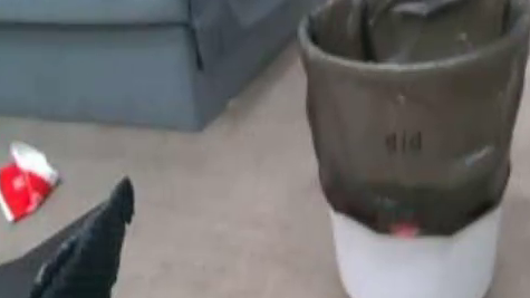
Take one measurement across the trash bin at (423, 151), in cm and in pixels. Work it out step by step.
True size ~ 21.3 cm
Edges: (313, 141), (509, 159)
Size in pixels = sqrt((509 - 313)**2 + (159 - 141)**2) = 197 px
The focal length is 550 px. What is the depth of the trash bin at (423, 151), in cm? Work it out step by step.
Depth = focal length * true size / size in pixels = 550 * 21.3 / 197 = 59.5 cm
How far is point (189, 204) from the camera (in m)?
0.92
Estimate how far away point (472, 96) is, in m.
0.53
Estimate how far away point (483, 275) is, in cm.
64.9
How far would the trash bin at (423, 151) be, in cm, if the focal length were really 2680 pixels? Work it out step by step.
Depth = focal length * true size / size in pixels = 2680 * 21.3 / 197 = 289.8 cm
